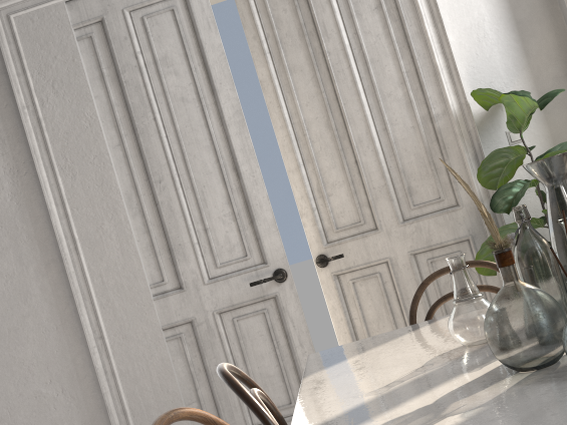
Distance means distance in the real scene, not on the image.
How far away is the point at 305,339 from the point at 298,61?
5.33ft

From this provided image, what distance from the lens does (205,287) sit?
4.95 m

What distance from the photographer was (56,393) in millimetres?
4971

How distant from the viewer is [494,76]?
191 inches

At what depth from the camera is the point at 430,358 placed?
7.11ft

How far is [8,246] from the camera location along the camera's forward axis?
5.00m

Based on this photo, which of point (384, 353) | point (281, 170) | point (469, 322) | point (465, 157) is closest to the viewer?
point (469, 322)

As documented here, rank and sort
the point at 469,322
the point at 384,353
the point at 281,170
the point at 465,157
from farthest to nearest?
the point at 281,170 → the point at 465,157 → the point at 384,353 → the point at 469,322

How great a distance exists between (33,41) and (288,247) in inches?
1650

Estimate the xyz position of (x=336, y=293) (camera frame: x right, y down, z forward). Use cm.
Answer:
(31, 48, 526)

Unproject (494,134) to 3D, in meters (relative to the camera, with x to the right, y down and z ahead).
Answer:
(1.13, -0.42, 4.84)

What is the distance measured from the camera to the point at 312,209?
5.27 metres

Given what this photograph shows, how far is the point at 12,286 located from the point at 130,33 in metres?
1.58

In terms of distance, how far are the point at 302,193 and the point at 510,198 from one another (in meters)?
1.38

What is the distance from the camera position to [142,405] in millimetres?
4939

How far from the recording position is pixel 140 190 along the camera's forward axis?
16.4 ft

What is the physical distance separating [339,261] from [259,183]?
2.32 feet

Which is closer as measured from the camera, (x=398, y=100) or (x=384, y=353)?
(x=384, y=353)

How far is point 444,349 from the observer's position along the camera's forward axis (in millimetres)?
2234

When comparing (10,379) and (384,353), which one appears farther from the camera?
(10,379)

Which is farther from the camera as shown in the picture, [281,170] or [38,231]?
[281,170]

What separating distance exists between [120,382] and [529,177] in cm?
251

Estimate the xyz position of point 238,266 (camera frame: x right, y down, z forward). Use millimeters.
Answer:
(-253, 300, 4958)
